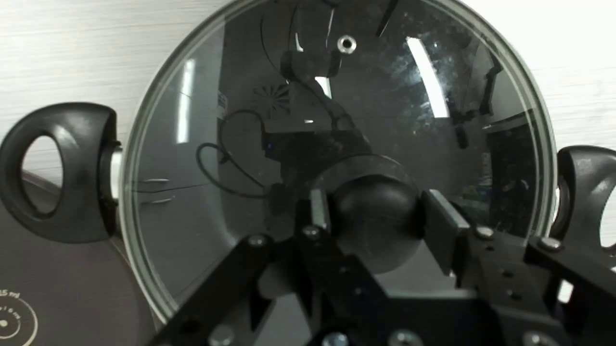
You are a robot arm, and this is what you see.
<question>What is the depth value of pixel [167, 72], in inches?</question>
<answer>7.3 inches</answer>
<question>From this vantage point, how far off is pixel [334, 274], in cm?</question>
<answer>9.7 centimeters</answer>
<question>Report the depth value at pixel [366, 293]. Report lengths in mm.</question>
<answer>90 millimeters</answer>
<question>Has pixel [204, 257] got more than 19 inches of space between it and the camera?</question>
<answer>no</answer>
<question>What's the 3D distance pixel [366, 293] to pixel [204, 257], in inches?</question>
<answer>5.5 inches</answer>
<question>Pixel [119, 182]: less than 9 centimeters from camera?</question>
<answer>no</answer>
